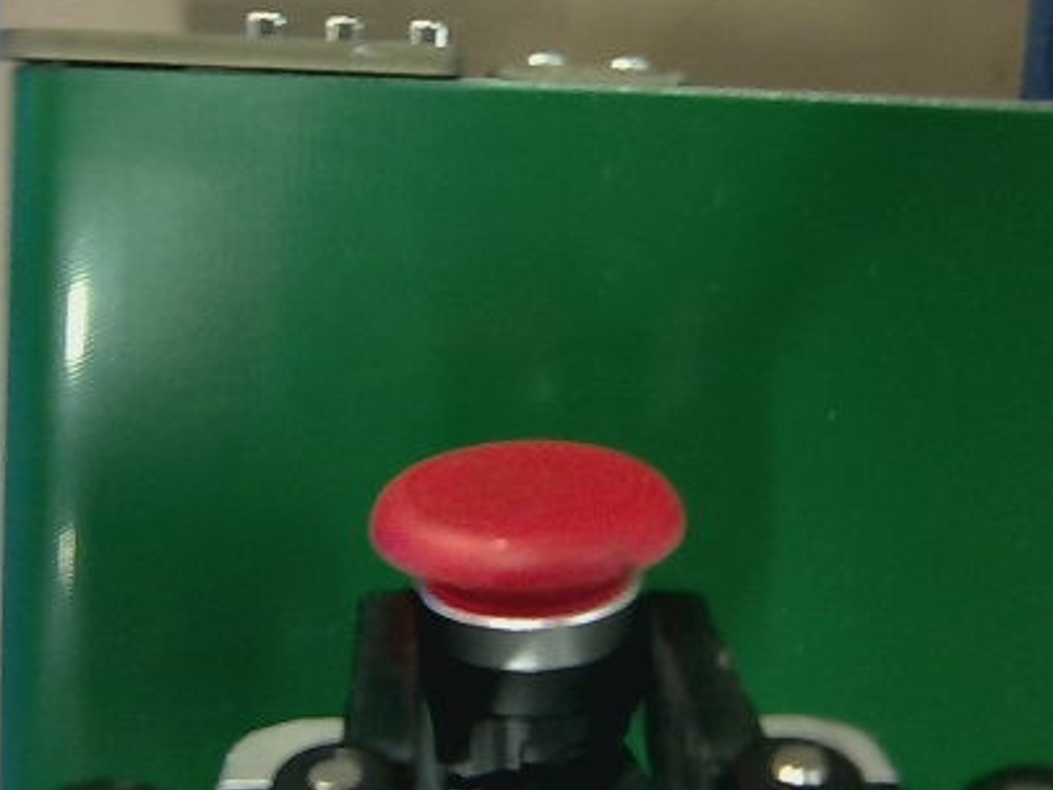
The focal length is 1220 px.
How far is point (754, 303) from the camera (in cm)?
21.3
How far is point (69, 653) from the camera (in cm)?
21.9
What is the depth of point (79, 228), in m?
0.211
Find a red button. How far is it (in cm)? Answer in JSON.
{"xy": [512, 530], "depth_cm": 14.1}
